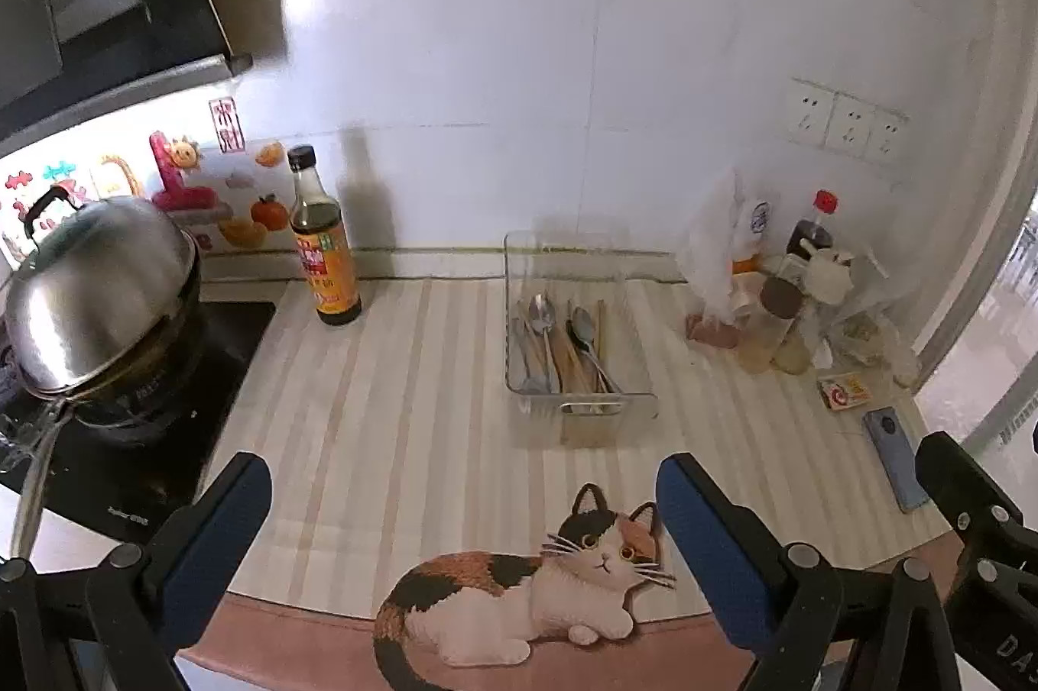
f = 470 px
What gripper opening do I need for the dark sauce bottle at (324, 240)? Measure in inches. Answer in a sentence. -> The dark sauce bottle at (324, 240) is roughly 2.4 in across.
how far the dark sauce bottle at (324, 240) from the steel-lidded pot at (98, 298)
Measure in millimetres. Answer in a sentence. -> The dark sauce bottle at (324, 240) and the steel-lidded pot at (98, 298) are 265 mm apart.
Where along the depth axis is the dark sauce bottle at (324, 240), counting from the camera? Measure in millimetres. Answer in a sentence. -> Measured from the camera, the dark sauce bottle at (324, 240) is 514 mm away.
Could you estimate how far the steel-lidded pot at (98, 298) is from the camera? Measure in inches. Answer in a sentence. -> The distance between the lens and the steel-lidded pot at (98, 298) is 14.7 in.
